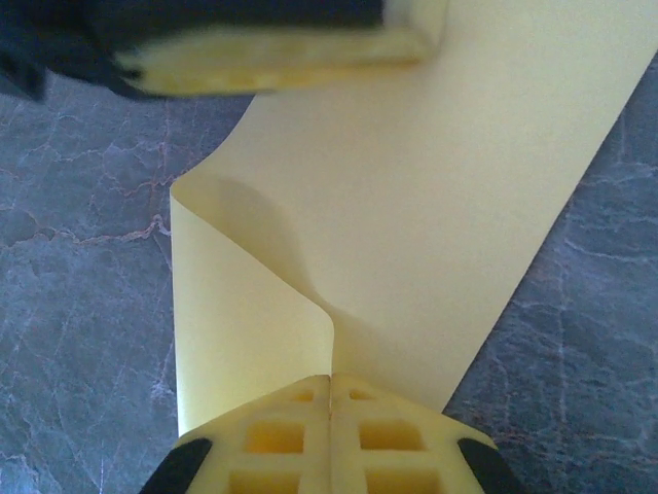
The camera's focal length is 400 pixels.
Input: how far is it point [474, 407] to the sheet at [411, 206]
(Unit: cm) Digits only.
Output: 4.7
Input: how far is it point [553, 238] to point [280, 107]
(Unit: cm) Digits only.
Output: 8.5
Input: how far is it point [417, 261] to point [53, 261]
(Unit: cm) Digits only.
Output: 14.0
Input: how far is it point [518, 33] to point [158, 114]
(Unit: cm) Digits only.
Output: 12.3
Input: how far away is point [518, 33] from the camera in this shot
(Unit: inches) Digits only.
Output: 3.8
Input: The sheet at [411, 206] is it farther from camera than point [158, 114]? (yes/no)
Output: No
